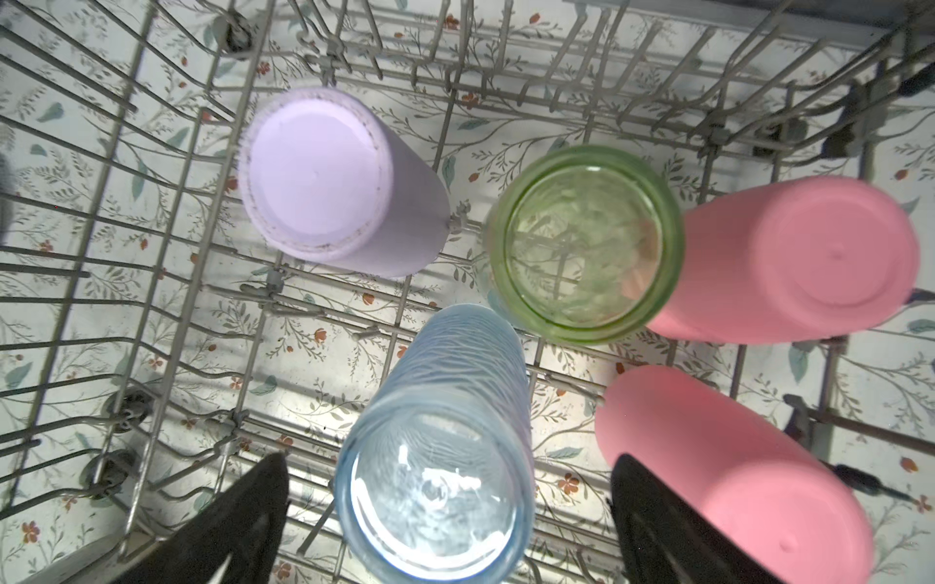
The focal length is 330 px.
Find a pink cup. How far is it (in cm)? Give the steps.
Location: (800, 266)
Endpoints: (771, 184), (789, 341)
Apparent size = sqrt((789 - 771)^2 + (341 - 184)^2) = 158 px
True size ≈ 6.2 cm
Depth = focal length * true size / apparent size = 330 * 6.2 / 158 = 12.9 cm
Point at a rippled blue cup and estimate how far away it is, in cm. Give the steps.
Location: (433, 481)
Endpoints: (344, 444), (530, 444)
Apparent size = 530 - 344 = 186 px
True size ≈ 6.0 cm
Depth = focal length * true size / apparent size = 330 * 6.0 / 186 = 10.6 cm
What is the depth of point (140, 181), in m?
0.327
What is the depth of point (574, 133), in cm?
28.9
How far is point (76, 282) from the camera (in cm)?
23.5
